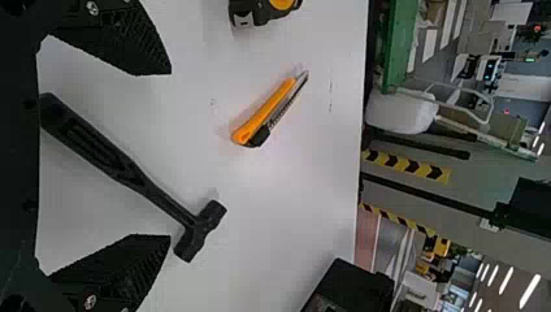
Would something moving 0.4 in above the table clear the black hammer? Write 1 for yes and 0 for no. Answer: 0
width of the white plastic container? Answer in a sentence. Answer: The white plastic container has a width of 12.2 in.
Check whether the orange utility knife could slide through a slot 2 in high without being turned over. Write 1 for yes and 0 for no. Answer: 1
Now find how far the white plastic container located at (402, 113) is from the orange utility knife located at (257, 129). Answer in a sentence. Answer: Between the orange utility knife located at (257, 129) and the white plastic container located at (402, 113), the distance is 90.0 in.
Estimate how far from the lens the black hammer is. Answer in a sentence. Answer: The camera is separated from the black hammer by 7.3 in.
